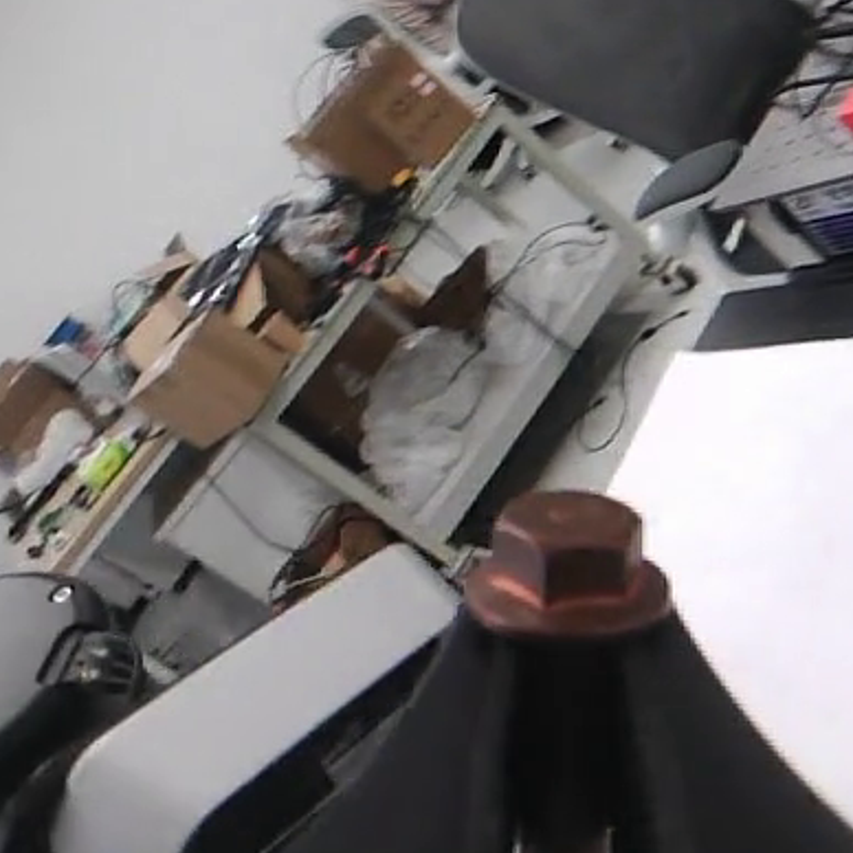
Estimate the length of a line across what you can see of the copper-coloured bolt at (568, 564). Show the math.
Real span ≈ 1.4 cm
Endpoints: (568, 493), (568, 636)
Apparent span = 636 − 493 = 143 px
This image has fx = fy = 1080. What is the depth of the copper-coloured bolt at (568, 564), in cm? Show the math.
Depth = focal length × real span / apparent span = 1080 × 1.4 / 143 = 10.6 cm
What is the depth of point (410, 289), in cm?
314.3
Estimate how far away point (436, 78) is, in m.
2.55
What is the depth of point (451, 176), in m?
2.56
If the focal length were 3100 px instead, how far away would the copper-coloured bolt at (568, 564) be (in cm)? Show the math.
Depth = focal length × real span / apparent span = 3100 × 1.4 / 143 = 30.3 cm
